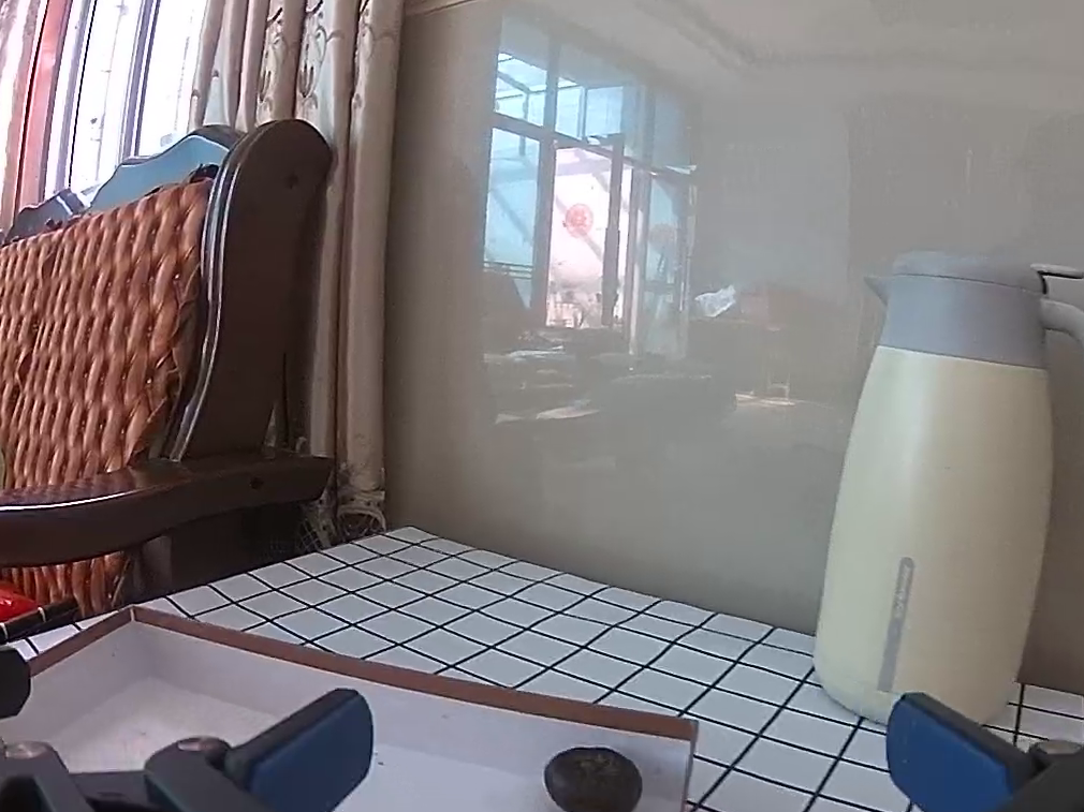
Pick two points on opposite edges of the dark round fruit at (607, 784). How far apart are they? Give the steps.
True span ≈ 4.3 cm
Edge pixels: (544, 784), (642, 784)
Apparent span = 642 - 544 = 98 px
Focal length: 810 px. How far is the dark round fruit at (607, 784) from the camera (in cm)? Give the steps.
Distance = focal length * true span / apparent span = 810 * 4.3 / 98 = 35.5 cm
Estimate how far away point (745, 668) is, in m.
0.52
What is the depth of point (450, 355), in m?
0.75
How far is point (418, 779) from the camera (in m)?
0.36
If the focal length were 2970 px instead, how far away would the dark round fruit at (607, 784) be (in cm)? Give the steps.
Distance = focal length * true span / apparent span = 2970 * 4.3 / 98 = 130.3 cm
